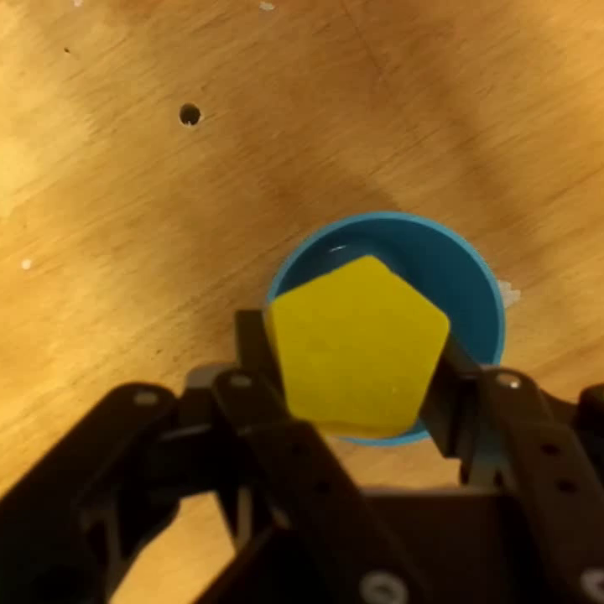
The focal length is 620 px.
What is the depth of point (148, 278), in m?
0.29
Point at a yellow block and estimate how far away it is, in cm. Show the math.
Location: (356, 328)
Opposite edges: (266, 312), (432, 374)
Size in the image = √((432 - 266)² + (374 - 312)²) = 177 px
Real size ≈ 4.0 cm
Distance from the camera = focal length · real size / size in the image = 620 · 4.0 / 177 = 14.0 cm
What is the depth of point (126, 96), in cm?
28.5
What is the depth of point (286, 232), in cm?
28.7
